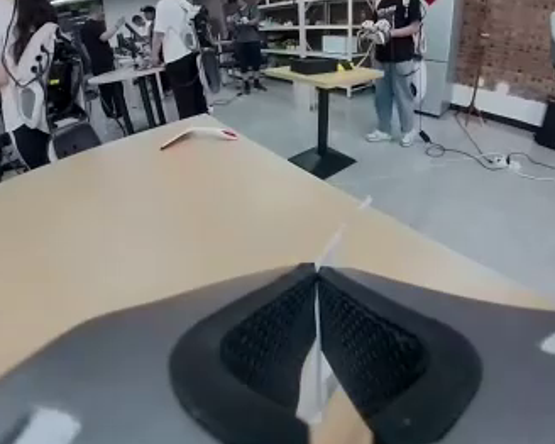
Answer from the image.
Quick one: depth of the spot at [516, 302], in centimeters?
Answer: 24.4
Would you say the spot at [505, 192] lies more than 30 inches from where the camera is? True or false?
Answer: True.
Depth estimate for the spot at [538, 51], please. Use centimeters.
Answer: 143.1
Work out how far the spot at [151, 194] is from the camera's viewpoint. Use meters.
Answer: 0.500
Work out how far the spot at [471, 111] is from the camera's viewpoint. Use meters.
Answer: 2.212
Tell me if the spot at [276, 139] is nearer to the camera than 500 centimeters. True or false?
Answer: True.
